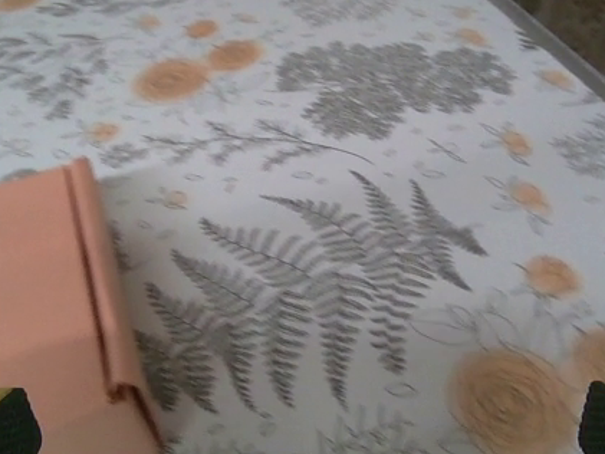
The image puts the spot at (x=589, y=290) at a depth of 21 cm.
Measured in 3D, the distance from the spot at (x=364, y=349) to the spot at (x=595, y=193) is 13 cm.
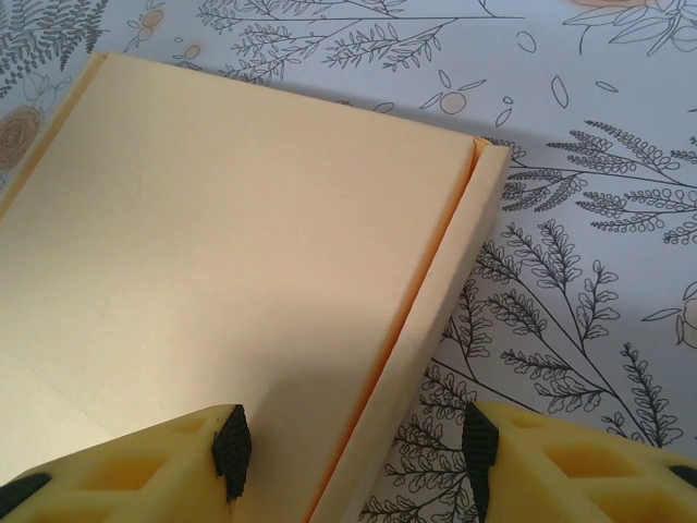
The image puts the spot at (x=662, y=374) at a depth of 11 cm.
Measured in 3D, the distance from the spot at (x=637, y=167) to the spot at (x=51, y=482) is 16 cm.
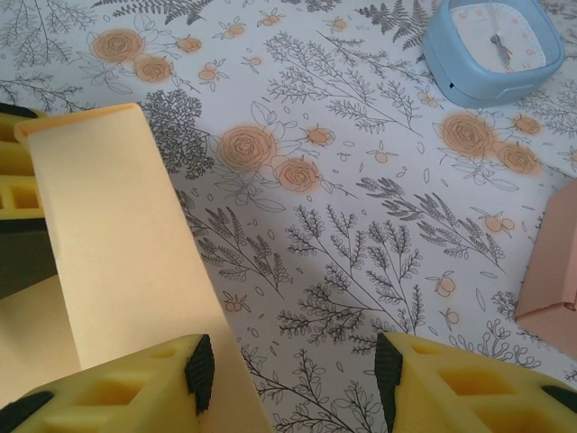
The image puts the spot at (x=46, y=95) at a depth of 26 cm.
Measured in 3D, the distance from the spot at (x=46, y=95) to the spot at (x=272, y=138) is 17 cm.
